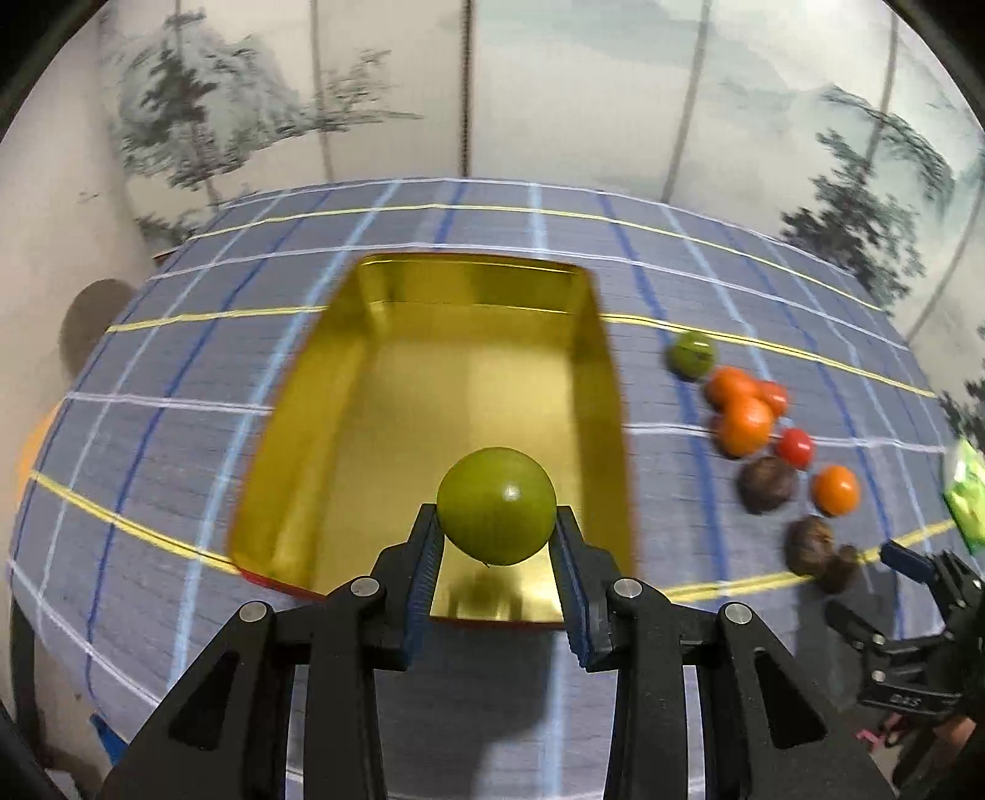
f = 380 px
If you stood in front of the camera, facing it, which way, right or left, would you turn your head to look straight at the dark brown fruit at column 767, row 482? Left.
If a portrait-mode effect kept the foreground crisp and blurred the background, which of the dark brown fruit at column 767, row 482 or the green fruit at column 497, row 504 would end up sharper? The green fruit.
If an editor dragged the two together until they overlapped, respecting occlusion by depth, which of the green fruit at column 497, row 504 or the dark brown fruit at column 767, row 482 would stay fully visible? The green fruit.
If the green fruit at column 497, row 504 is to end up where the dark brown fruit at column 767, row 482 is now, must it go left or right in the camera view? Right.
